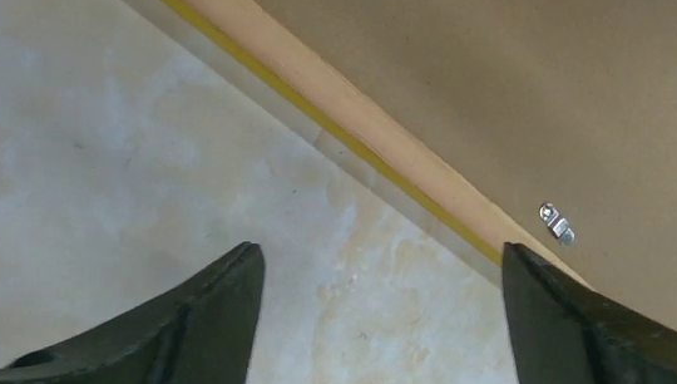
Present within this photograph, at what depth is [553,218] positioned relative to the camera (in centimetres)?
23.1

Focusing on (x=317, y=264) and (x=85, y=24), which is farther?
(x=317, y=264)

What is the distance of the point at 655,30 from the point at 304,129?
0.581ft

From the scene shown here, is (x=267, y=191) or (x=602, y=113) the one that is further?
(x=602, y=113)

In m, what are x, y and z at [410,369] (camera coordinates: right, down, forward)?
(0.031, 0.074, 0.226)

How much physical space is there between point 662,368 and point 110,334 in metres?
0.081

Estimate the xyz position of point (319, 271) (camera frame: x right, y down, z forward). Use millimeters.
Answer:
(-7, 30, 209)

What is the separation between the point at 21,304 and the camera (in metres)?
0.180

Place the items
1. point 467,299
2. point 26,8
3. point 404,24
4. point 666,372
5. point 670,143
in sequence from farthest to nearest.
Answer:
point 670,143 > point 467,299 > point 404,24 > point 26,8 > point 666,372

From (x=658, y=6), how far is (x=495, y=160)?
11.7 cm

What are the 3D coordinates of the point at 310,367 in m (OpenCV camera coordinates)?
(-0.010, 0.068, 0.212)

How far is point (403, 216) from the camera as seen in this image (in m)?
0.217

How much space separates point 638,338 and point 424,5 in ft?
0.523

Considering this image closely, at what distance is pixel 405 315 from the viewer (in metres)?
0.222

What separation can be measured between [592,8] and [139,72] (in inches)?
7.50

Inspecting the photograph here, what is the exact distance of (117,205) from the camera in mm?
186

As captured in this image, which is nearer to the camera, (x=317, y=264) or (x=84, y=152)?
(x=84, y=152)

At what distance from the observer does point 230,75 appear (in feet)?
0.631

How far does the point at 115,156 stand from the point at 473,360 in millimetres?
166

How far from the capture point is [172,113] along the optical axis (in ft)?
0.616

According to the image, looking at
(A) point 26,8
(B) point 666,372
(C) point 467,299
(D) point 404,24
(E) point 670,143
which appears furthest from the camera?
(E) point 670,143

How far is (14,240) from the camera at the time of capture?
0.178 m

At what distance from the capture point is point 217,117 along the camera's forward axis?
7.57 inches
